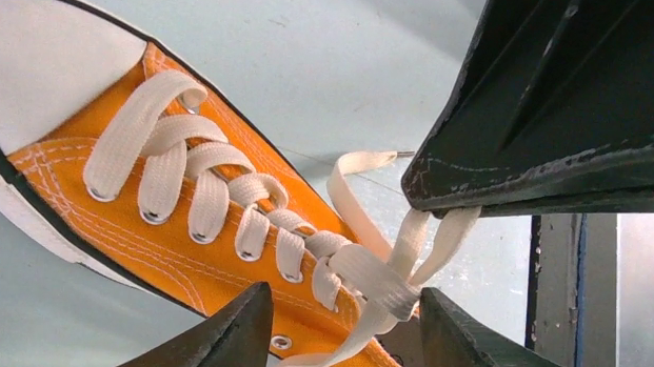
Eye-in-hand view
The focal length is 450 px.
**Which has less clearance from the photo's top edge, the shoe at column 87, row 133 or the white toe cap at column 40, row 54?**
the white toe cap

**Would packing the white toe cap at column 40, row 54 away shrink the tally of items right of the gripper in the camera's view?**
no

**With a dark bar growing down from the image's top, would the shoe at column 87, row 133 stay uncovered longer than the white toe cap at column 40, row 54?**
yes

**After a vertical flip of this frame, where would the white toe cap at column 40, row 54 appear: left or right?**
left

